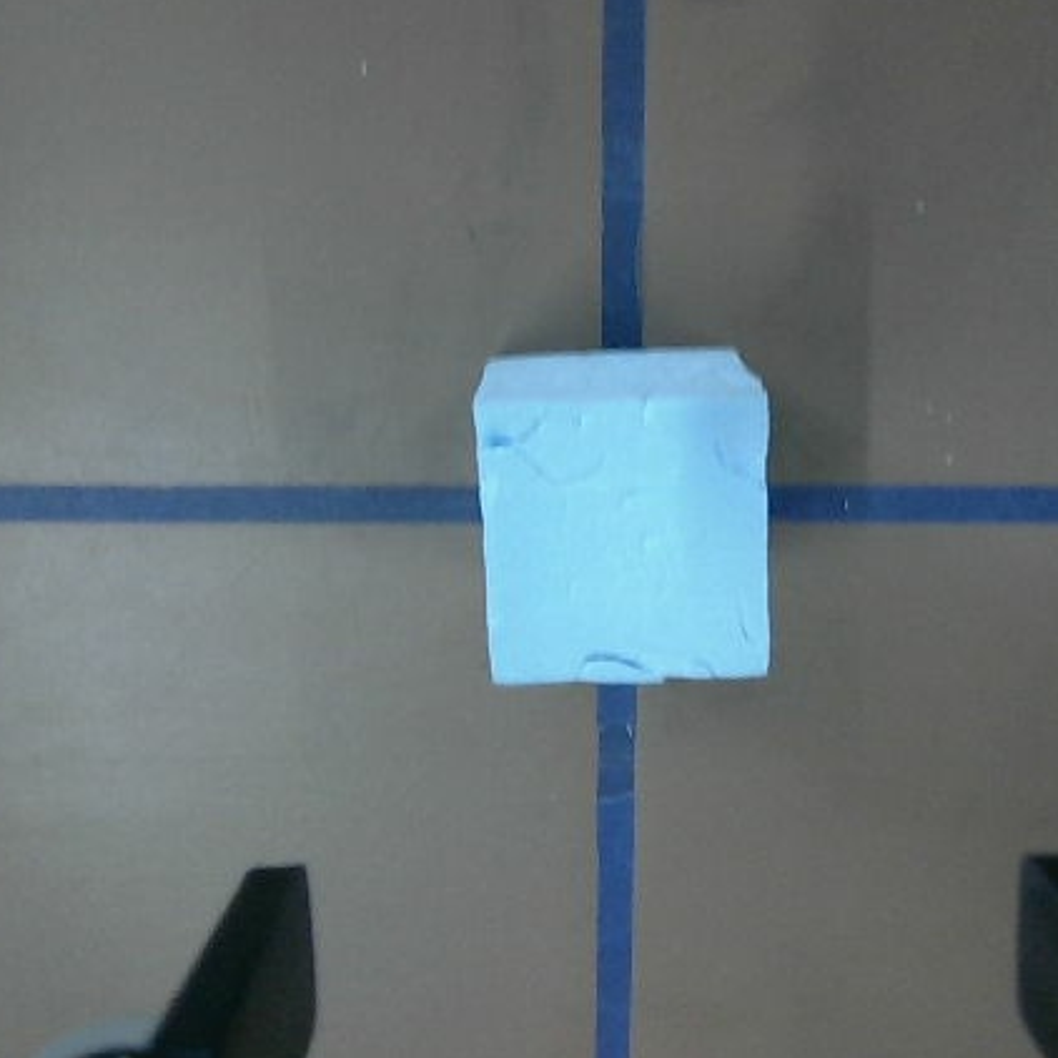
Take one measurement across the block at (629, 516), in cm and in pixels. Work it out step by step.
Real size: about 5.8 cm
Endpoints: (481, 523), (764, 511)
Size in the image = sqrt((764 - 481)^2 + (523 - 511)^2) = 283 px
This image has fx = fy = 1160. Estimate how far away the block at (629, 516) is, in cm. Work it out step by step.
Distance = focal length * real size / size in the image = 1160 * 5.8 / 283 = 23.8 cm
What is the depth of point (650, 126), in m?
0.276
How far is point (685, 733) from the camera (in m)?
0.317
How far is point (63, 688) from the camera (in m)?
0.315
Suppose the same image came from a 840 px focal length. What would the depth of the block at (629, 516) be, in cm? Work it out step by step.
Distance = focal length * real size / size in the image = 840 * 5.8 / 283 = 17.2 cm
